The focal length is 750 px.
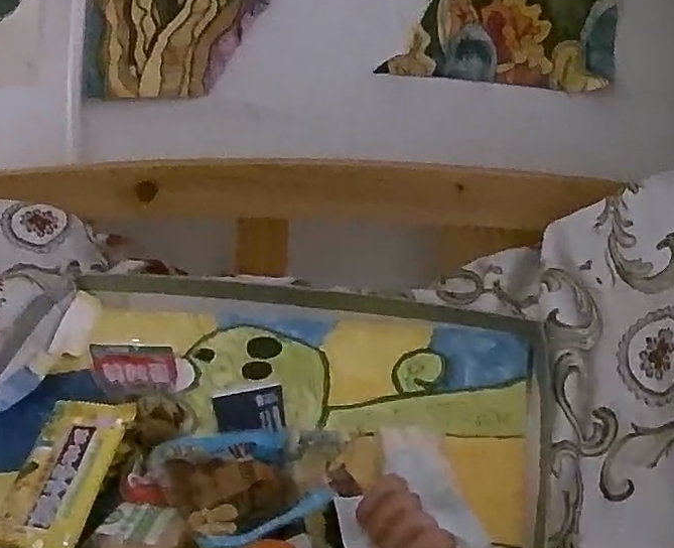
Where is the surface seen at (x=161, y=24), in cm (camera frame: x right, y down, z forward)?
(-17.2, -25.5, 71.1)

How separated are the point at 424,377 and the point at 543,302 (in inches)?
4.43

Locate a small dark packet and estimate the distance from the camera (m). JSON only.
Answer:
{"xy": [249, 409], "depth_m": 0.454}

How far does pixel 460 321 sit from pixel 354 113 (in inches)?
11.89

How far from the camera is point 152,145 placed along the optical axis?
0.73 metres

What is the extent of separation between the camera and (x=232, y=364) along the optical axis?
0.50m

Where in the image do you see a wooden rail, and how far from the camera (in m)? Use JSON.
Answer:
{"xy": [259, 184], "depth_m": 0.675}

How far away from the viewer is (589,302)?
0.52 metres

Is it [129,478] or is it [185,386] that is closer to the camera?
[129,478]

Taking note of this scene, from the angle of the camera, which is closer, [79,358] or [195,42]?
[79,358]

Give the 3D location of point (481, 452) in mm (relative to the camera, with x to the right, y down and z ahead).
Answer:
(84, 103, 424)

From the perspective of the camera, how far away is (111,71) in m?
0.72

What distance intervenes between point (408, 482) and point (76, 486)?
6.83 inches

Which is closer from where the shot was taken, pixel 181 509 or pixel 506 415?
pixel 181 509

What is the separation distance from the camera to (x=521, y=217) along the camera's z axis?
671mm

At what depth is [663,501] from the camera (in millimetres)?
374

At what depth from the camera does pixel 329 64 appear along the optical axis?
721mm

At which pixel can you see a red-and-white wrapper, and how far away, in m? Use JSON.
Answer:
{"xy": [134, 369], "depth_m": 0.473}

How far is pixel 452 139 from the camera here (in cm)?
73.0

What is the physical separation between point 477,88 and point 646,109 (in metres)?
0.18
